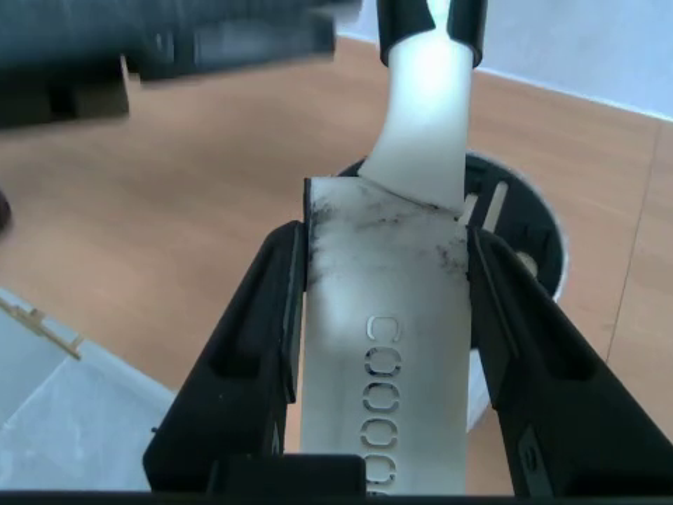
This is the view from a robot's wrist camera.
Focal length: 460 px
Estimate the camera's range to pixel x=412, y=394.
around 11.5cm

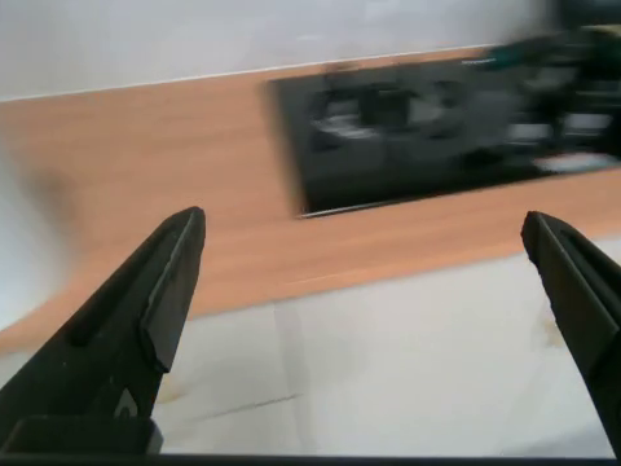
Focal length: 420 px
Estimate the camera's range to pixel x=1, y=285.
around 41.3cm

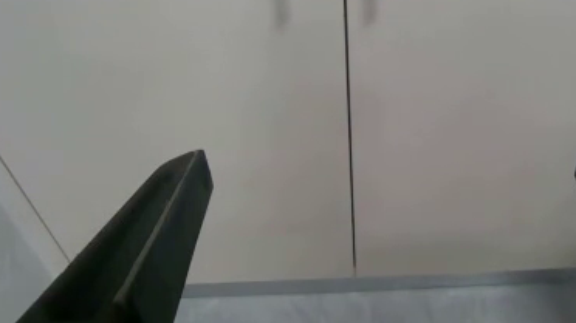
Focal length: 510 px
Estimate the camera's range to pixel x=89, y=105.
around 57.0cm

